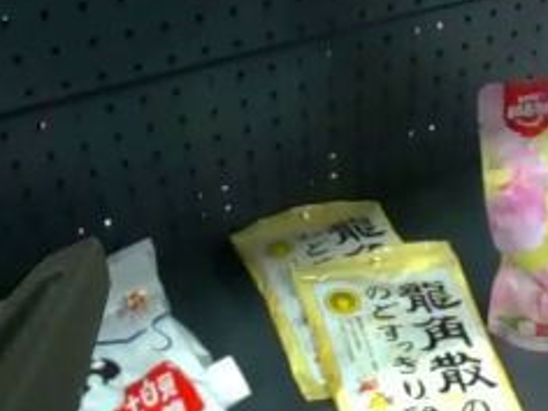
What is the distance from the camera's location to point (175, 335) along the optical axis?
52.6 cm

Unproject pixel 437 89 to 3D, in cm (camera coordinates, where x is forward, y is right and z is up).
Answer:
(65.9, 14.1, 9.8)

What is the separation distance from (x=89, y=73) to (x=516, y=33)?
35.3 cm

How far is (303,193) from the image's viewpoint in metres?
0.669

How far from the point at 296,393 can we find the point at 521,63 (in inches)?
14.09

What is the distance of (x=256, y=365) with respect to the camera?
556 millimetres

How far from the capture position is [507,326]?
1.810 ft

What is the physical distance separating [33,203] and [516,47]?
41.7 centimetres

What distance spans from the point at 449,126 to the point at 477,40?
3.14 inches

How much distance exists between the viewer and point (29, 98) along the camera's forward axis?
545 millimetres

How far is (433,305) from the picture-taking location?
22.19 inches

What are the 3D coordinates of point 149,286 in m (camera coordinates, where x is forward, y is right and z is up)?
(0.562, -0.089, -0.061)

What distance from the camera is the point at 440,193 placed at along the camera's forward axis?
691 mm

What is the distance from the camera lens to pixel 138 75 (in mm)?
562

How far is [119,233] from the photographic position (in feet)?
2.054

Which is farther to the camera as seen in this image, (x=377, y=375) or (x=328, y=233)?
(x=328, y=233)

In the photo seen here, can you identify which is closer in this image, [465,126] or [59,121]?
[59,121]

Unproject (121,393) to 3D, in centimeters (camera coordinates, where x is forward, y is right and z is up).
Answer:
(49.6, -9.8, -12.3)

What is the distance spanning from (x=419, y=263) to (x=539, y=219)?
12.8 centimetres

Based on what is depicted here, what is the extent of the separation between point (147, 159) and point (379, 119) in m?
0.197

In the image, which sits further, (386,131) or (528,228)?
(386,131)
